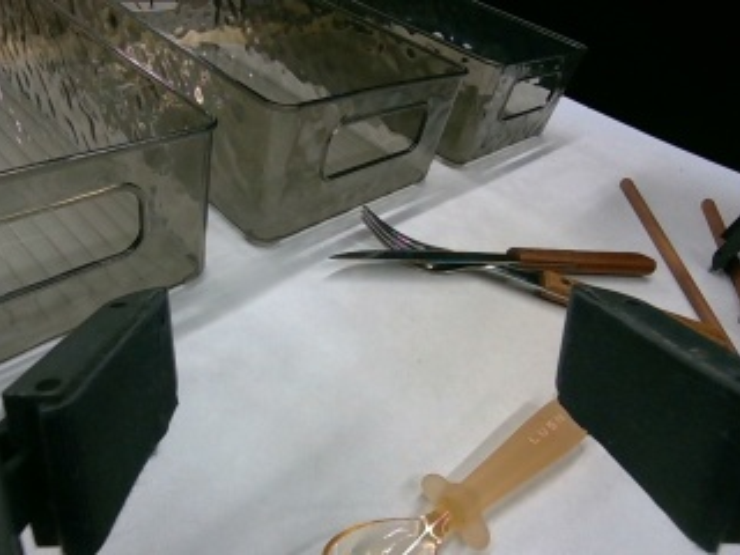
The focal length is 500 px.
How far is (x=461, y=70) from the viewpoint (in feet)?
0.976

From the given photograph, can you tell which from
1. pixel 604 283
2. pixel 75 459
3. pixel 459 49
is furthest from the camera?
pixel 459 49

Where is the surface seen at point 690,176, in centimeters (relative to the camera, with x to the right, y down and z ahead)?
(28.6, -9.0, 47.3)

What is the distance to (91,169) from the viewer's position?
0.150 metres

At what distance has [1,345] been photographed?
161 millimetres

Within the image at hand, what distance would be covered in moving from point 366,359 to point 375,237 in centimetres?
9.0

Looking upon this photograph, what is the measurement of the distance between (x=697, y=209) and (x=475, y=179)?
7.60 inches

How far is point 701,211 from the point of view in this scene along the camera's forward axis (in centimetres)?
42.1

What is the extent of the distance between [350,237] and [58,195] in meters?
0.158

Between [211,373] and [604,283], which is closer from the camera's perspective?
[211,373]

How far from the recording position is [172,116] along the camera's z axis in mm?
201

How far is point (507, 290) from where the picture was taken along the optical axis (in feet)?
0.915

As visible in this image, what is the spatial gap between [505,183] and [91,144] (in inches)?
10.85

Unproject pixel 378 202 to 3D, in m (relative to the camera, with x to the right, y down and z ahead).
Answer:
(0.004, -0.047, 0.312)

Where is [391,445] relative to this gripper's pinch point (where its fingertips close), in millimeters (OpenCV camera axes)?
(7, 56, 74)

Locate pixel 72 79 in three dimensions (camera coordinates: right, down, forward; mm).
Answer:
(-157, -104, 249)

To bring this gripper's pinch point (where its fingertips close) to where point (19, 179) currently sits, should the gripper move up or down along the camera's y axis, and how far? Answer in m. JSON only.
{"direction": "up", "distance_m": 0.035}

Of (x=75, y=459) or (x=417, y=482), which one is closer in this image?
(x=75, y=459)

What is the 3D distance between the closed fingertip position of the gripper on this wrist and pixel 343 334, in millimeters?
112

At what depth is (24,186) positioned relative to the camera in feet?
0.447

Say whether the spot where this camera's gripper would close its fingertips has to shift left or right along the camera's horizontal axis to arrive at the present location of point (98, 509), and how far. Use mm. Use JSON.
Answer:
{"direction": "left", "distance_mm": 38}

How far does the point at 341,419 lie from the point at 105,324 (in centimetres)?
12.7

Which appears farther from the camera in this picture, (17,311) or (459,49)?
(459,49)

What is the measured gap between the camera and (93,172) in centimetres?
15.1

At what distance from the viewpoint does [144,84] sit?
0.678 feet

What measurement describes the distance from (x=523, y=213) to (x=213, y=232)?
20.8cm

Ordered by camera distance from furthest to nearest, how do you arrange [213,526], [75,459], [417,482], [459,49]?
1. [459,49]
2. [417,482]
3. [213,526]
4. [75,459]
